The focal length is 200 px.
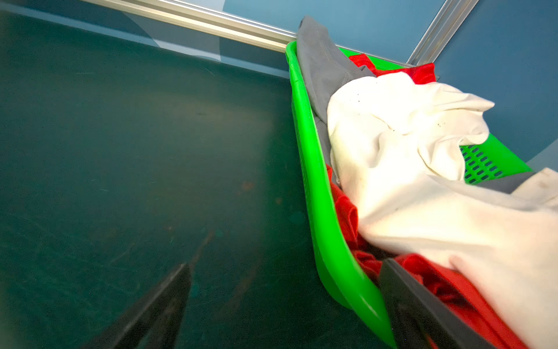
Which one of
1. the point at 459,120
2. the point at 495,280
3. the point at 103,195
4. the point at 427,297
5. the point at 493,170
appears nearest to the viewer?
the point at 427,297

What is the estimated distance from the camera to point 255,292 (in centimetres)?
16.8

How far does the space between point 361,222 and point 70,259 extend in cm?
22.8

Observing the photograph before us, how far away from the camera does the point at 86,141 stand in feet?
0.727

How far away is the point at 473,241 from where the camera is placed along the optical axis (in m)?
0.116

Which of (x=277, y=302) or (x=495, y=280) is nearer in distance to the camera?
(x=495, y=280)

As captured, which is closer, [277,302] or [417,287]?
[417,287]

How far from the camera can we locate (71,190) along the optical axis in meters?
0.184

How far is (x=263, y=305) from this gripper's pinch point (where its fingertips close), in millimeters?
92

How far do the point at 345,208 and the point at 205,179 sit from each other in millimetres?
163

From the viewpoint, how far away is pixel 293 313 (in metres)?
0.164

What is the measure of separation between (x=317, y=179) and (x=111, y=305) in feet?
0.564

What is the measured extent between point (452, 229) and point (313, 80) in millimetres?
207

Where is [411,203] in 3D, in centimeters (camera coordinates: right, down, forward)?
(9.6, 2.7, 14.2)

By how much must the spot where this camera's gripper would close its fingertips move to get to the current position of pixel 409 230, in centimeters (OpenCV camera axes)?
(8.9, -0.8, 3.8)

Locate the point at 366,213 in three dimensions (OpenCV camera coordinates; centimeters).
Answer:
(6.8, 3.6, 15.4)

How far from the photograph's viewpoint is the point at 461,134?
254 mm

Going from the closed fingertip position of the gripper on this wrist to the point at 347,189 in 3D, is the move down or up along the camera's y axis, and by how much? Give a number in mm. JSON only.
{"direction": "up", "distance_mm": 29}

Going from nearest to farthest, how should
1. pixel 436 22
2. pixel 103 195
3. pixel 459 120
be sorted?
pixel 103 195 < pixel 459 120 < pixel 436 22

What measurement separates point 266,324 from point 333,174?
0.135 m

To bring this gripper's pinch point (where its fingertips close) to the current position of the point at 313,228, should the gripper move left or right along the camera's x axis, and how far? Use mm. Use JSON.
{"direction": "right", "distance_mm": 23}

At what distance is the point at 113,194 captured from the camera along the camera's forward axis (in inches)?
7.56

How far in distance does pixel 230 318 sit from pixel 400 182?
17.1cm

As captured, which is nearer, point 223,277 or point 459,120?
point 223,277

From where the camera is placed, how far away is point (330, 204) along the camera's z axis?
12.4cm

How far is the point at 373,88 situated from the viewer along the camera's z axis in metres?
0.285

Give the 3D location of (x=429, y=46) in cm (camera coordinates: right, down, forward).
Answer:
(28.6, -21.0, 37.2)
